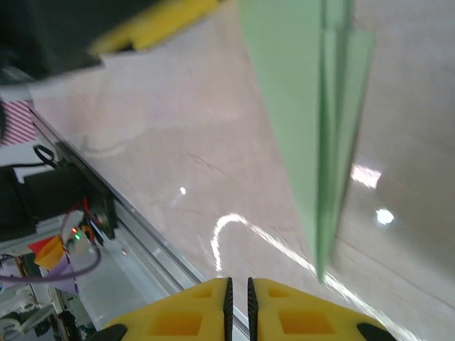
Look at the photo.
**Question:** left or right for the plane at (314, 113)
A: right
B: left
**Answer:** A

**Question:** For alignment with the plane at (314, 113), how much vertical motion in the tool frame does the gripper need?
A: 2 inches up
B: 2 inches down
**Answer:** A

